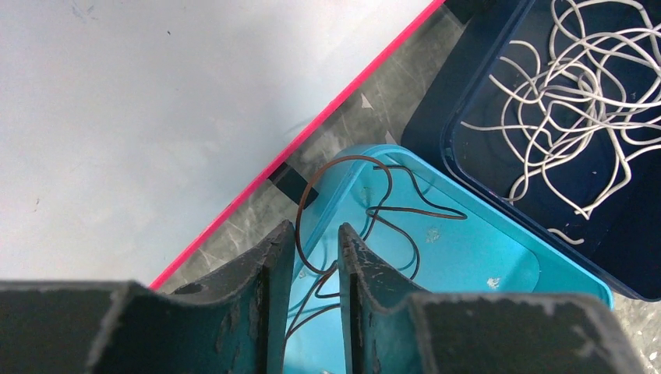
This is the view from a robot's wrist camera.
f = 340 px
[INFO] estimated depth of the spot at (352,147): 20 centimetres.
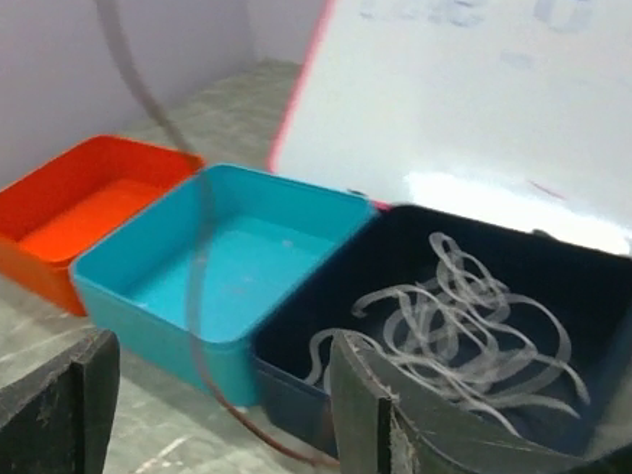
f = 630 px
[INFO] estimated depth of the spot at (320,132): 60 centimetres.
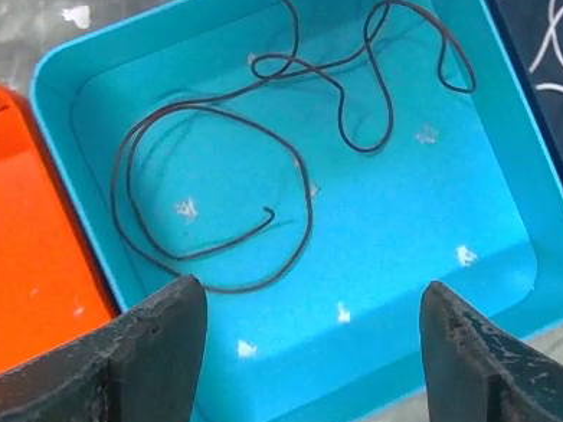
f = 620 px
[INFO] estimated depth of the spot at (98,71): 29 centimetres.
